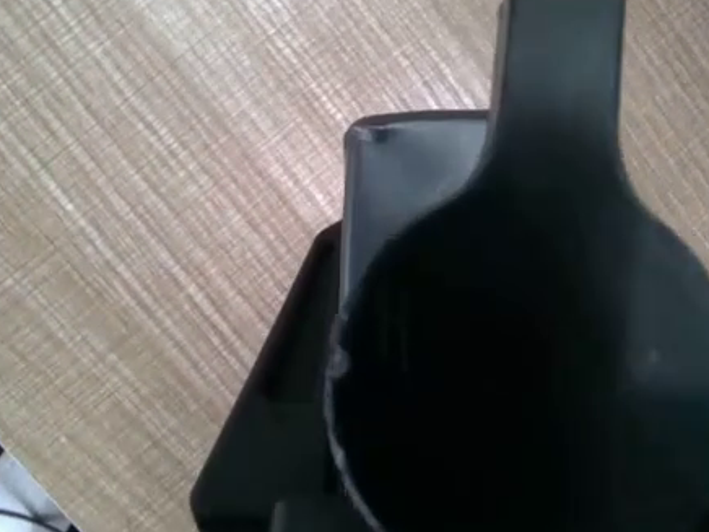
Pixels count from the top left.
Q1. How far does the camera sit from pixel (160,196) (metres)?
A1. 0.168 metres

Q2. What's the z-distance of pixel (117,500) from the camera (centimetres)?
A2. 17.0 centimetres

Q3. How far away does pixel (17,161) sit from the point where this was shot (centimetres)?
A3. 16.8 centimetres

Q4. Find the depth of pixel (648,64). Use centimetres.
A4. 16.6 centimetres

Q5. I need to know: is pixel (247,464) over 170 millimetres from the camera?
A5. no

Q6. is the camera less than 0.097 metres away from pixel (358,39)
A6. no

